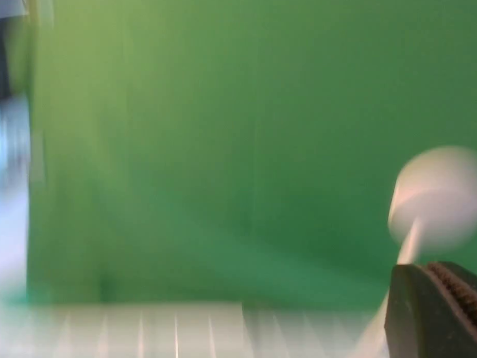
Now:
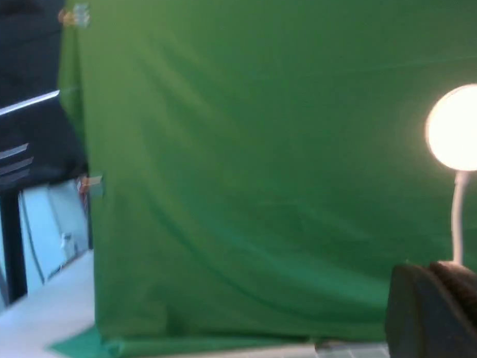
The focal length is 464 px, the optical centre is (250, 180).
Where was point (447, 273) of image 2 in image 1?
on the gripper
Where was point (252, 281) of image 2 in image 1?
[189, 248]
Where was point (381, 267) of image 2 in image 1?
[318, 246]
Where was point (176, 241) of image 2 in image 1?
[114, 202]
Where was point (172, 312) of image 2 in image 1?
[105, 269]
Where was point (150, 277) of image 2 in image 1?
[83, 235]
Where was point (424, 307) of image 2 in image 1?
on the gripper
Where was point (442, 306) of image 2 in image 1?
on the gripper
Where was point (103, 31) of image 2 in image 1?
out of view
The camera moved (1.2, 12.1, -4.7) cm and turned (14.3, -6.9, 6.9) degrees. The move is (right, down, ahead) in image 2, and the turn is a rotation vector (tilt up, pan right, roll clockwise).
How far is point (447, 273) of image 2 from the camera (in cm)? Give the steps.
In image 1: it moves with the camera, so can't triangulate
Depth: about 10.8 cm
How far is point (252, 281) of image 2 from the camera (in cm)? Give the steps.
In image 1: (189, 248)
Lens distortion: small
Corrected for the turn = (189, 248) rotated by (-14.3, 6.9, -6.9) degrees = (259, 376)
Shift in y = 376 - 281 = 95 px
Pixels from centre = 376 - 180 = 196 px
Depth = (focal length * move down - pixels from centre * move ahead) / shift = (464 * 12.1 - 196 * (-4.7)) / 95 = (5614.4 - (-921.2)) / 95 = 6535.6 / 95 = 68.8 cm
